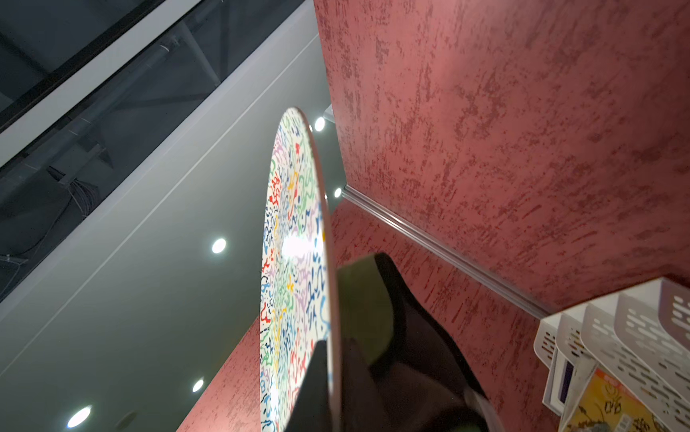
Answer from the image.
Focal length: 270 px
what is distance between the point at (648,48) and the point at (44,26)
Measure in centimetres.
Roughly 237.4cm in a straight line.

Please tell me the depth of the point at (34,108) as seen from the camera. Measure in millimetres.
Depth: 934mm.

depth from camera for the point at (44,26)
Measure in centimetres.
Somewhere near 135.2cm.

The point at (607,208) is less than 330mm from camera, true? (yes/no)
No

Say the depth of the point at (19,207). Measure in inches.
I'd estimate 51.6in.

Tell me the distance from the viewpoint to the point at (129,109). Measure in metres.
I'd estimate 1.626m.

